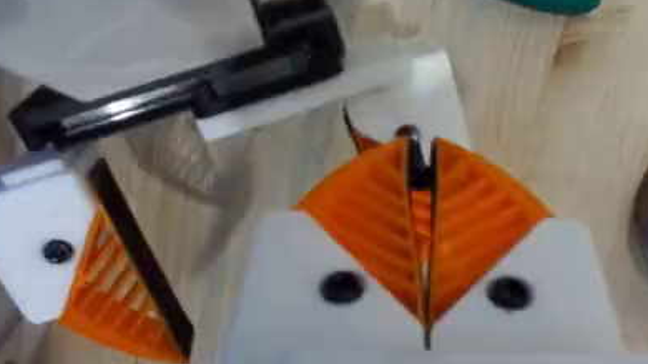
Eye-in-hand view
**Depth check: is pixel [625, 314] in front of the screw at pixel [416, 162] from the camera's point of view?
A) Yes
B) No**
B

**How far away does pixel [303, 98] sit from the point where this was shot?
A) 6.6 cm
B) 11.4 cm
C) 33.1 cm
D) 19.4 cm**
D

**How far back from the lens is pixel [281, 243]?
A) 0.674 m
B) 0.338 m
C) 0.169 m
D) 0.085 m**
C

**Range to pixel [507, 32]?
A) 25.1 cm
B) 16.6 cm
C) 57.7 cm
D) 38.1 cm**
D

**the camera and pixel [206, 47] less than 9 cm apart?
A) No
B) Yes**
A

